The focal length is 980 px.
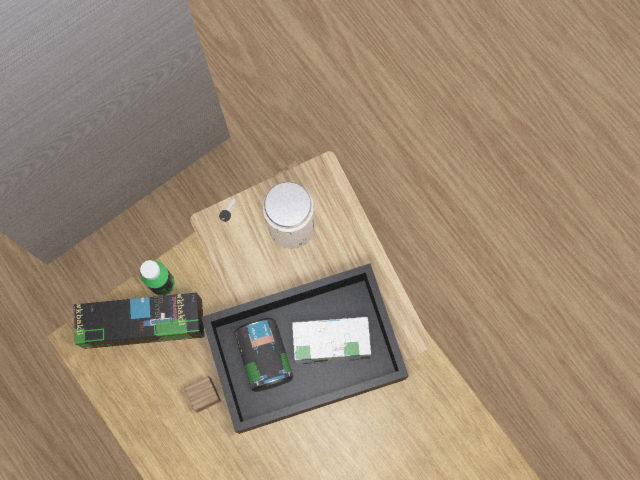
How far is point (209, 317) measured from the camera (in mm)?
1648

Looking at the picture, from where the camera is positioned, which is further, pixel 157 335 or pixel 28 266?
pixel 28 266

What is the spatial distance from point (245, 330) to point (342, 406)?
216 mm

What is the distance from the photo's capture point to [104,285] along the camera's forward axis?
2.439 metres

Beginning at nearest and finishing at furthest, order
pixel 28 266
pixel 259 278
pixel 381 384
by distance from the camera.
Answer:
pixel 381 384 → pixel 259 278 → pixel 28 266

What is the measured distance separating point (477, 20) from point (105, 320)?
4.617 feet

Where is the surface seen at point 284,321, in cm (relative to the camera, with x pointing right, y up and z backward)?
(-6.2, -14.3, -171.7)

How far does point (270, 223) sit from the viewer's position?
162.2 cm

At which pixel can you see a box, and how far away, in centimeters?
[331,340], 163.3 centimeters

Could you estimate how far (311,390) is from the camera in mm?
1689

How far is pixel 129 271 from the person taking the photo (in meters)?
2.446

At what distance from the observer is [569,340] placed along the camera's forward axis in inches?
94.00

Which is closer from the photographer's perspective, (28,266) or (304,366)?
(304,366)

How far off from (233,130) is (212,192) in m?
0.173

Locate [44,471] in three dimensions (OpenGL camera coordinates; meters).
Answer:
(-0.657, -0.552, -2.337)

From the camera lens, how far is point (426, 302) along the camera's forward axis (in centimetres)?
241.5

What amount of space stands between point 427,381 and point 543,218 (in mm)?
904

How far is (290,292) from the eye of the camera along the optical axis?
1.656 m

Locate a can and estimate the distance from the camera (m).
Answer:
[263, 354], 1.631 m
